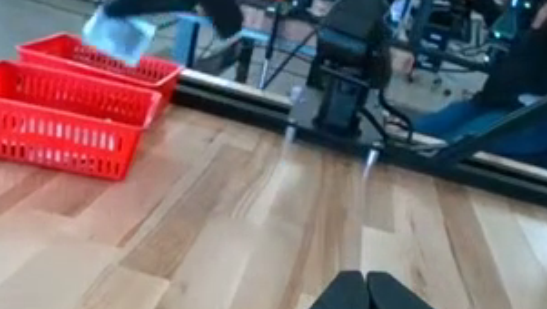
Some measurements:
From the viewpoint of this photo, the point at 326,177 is 66.9cm away.
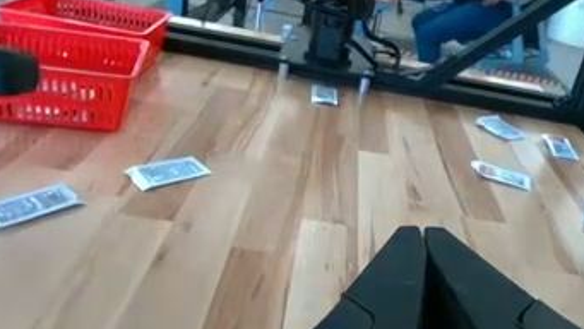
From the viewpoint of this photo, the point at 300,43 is 76.1cm away.
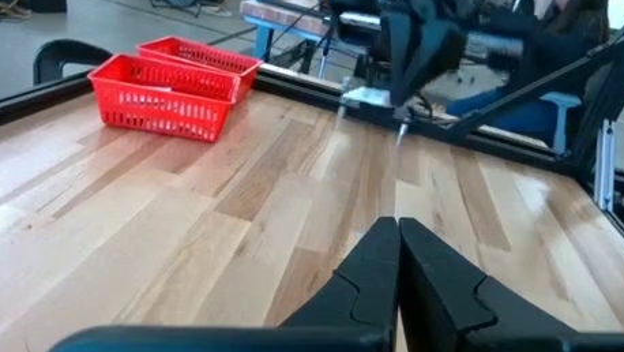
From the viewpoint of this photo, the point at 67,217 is 37.1cm away.
